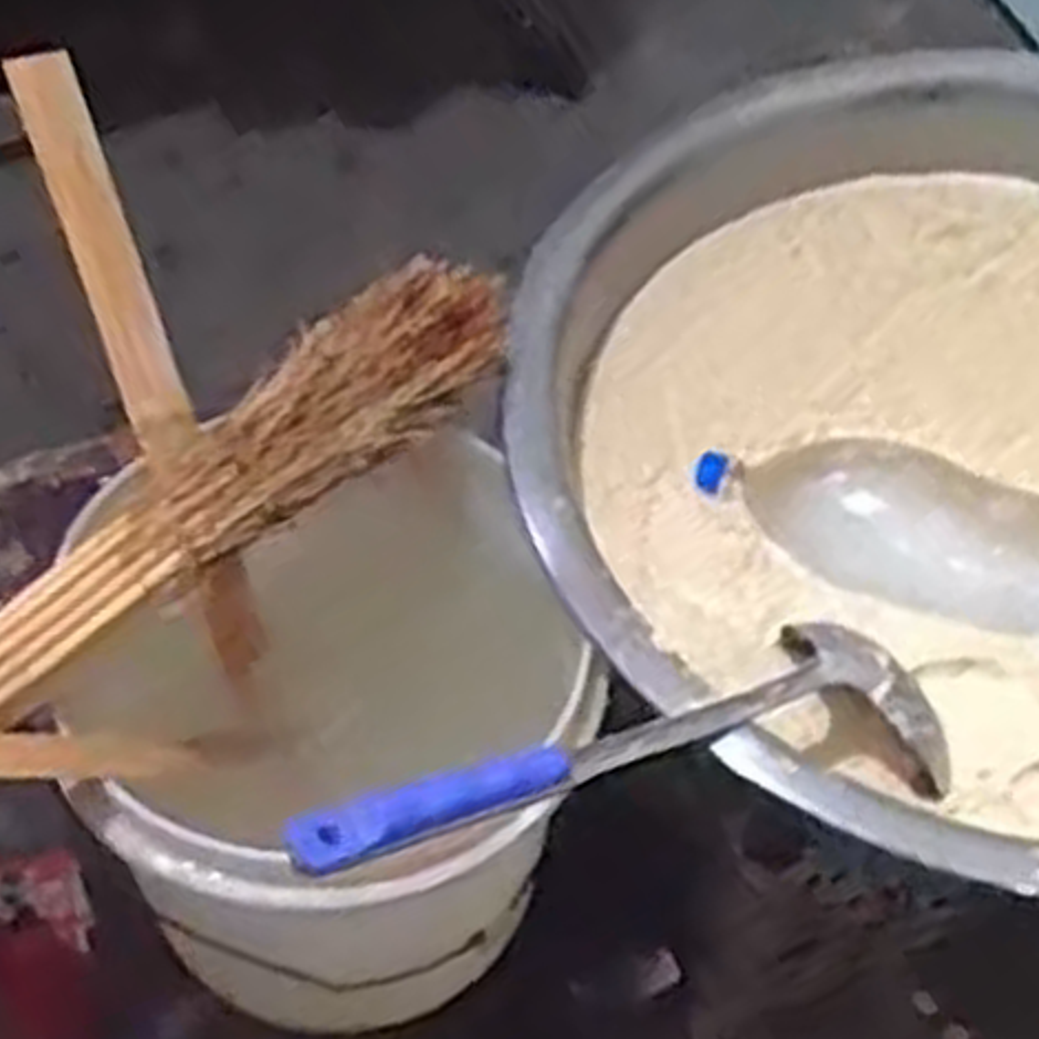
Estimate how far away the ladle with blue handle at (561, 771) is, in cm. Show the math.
Opposite edges: (288, 822), (947, 737)
Physical size: about 27.3 cm
Size in the image = sqrt((947 - 288)^2 + (822 - 737)^2) = 664 px
Focal length: about 1660 px
Distance = focal length * physical size / size in the image = 1660 * 27.3 / 664 = 68.2 cm
